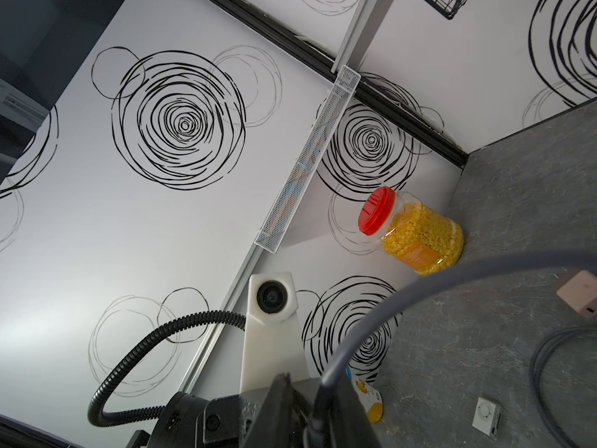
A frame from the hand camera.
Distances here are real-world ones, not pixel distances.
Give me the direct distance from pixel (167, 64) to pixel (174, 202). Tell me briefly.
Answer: Around 32.3 centimetres.
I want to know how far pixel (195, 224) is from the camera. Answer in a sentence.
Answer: It's about 67.4 centimetres away.
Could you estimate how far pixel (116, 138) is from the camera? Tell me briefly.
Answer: 66.7 centimetres or so.
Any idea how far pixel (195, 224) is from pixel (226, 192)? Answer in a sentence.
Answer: I get 10.3 centimetres.
